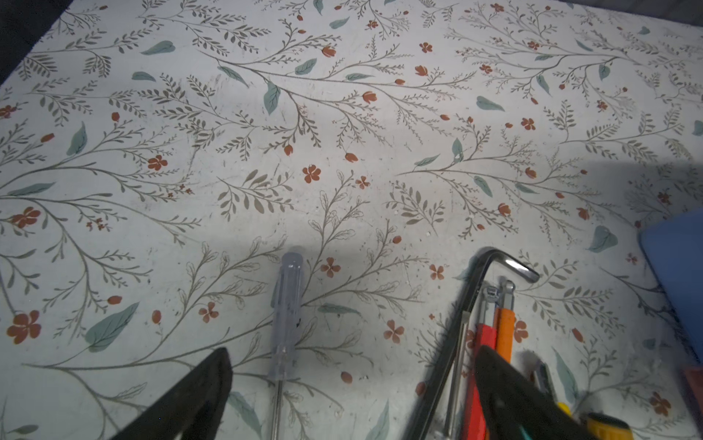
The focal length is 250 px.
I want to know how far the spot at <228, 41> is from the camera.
approx. 26.8 centimeters

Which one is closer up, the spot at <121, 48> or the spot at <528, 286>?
the spot at <528, 286>

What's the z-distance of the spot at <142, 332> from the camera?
approx. 16.1 centimeters

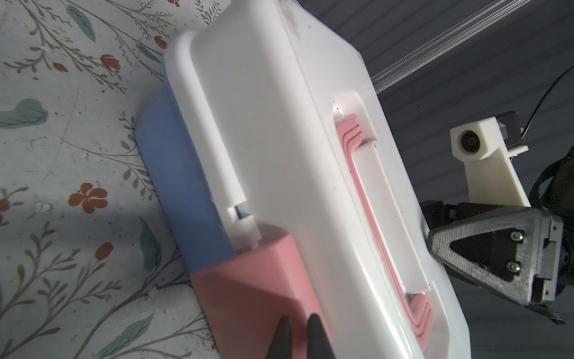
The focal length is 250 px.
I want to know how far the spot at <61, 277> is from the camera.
approx. 12.5 centimeters

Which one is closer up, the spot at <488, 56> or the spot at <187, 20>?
the spot at <187, 20>

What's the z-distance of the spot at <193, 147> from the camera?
approx. 12.6 centimeters

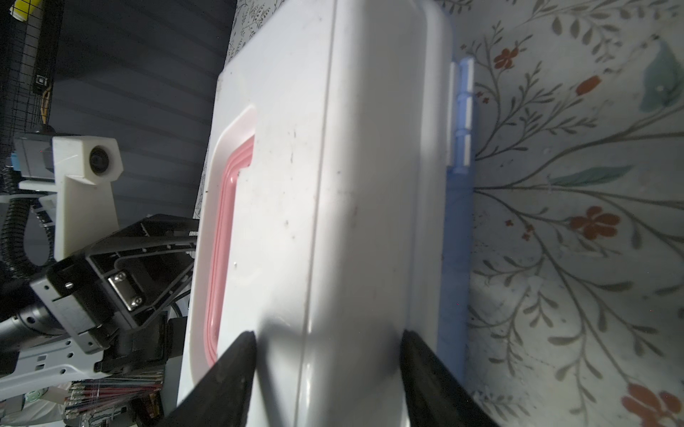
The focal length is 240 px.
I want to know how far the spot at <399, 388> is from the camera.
approx. 8.6 centimeters

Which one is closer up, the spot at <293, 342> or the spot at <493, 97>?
the spot at <293, 342>

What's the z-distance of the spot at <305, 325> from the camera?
approx. 7.2 centimeters

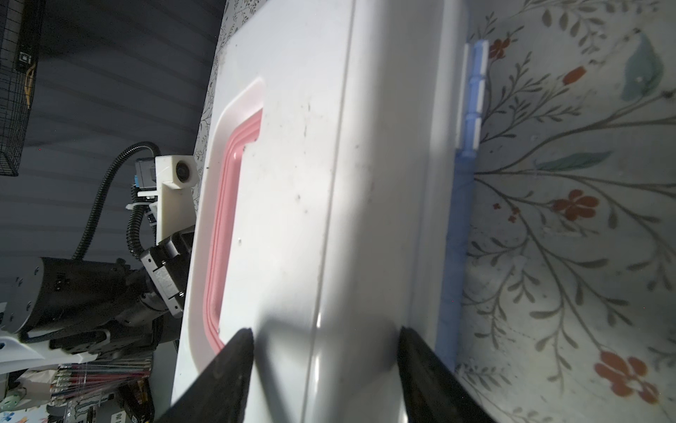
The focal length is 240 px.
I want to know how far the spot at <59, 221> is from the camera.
approx. 49.6 centimeters

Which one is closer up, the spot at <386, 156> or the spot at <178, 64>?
the spot at <386, 156>

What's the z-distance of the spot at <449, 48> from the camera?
approx. 9.7 centimeters

